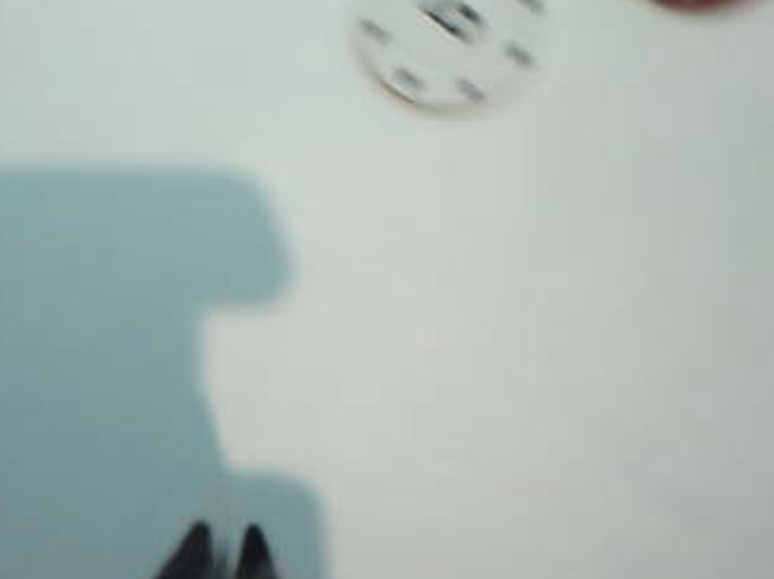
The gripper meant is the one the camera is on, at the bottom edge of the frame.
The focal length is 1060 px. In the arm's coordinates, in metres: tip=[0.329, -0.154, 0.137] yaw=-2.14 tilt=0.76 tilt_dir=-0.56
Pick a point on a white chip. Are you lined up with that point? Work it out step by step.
White chip: pixel (446, 15)
Where the gripper would land if lowered straight down: (274, 488)
Offset right in the picture: about 0.032 m
Offset up in the picture: about 0.094 m
Picture right, in the arm's axes = (cos(yaw), sin(yaw)) = (cos(-2.14), sin(-2.14)) = (-0.539, -0.842)
Picture up, in the arm's axes = (-sin(yaw), cos(yaw)) = (0.842, -0.539)
Move = offset right * picture right + offset up * picture up = 0.032 * (-0.539, -0.842) + 0.094 * (0.842, -0.539) = (0.062, -0.078) m
Goal = tip + move = (0.329, -0.154) + (0.062, -0.078) = (0.391, -0.232) m
Length of the move = sqrt(0.062^2 + (-0.078)^2) = 0.100 m
Lined up (within 0.02 m)? 0.100 >= 0.02, so no
